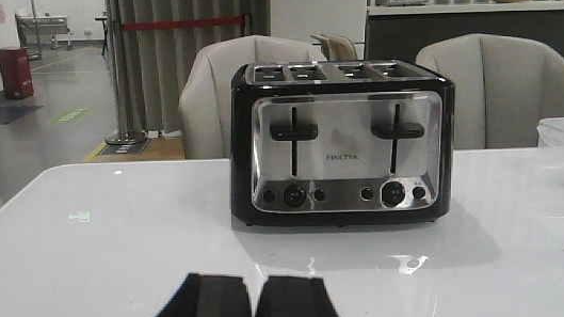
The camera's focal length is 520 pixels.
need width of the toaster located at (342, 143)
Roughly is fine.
About 25 cm

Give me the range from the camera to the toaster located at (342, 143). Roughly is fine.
About 60 cm

